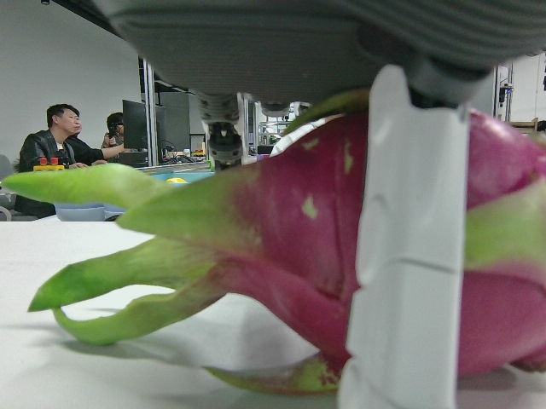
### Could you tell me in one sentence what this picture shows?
A close-up of a dragon fruit with green-tipped scales on a white surface, with a white gripper finger in front of it and people sitting near a computer monitor in the background.

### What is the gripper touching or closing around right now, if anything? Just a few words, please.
A pink dragon fruit.

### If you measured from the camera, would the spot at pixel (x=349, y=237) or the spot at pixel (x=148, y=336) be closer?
the spot at pixel (x=349, y=237)

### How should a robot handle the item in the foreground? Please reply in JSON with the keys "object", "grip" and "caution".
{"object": "dragon fruit", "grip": "hold gently around the thick round body", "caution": "avoid squeezing hard or pulling on the green scales, which can bend or tear"}

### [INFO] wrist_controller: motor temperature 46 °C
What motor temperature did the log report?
The log reported a motor temperature of 46 °C.

